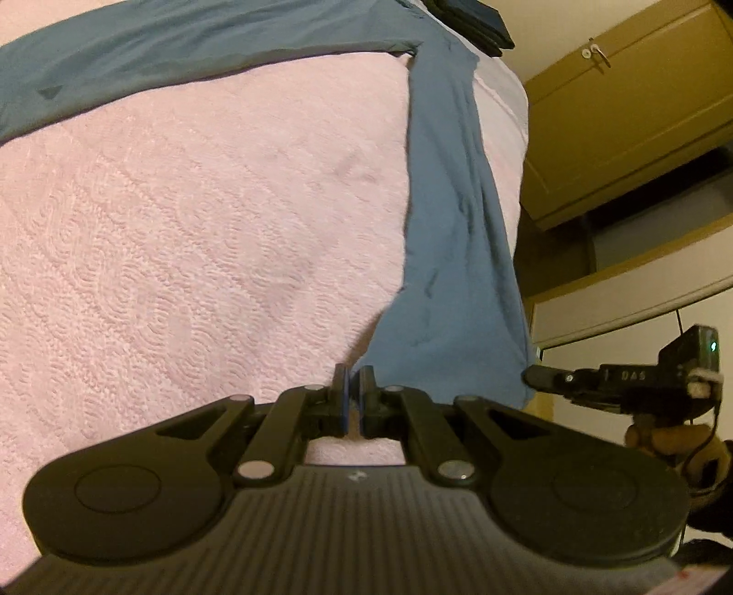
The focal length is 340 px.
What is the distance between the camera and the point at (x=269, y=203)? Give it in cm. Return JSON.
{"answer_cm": 22.7}
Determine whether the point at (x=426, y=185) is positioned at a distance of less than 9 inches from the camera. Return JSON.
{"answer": false}
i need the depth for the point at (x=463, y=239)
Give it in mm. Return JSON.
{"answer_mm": 337}
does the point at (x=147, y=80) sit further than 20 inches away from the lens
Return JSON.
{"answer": false}
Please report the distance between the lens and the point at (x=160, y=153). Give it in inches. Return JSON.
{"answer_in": 7.5}
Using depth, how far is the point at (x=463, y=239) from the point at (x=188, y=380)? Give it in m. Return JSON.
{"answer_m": 0.284}
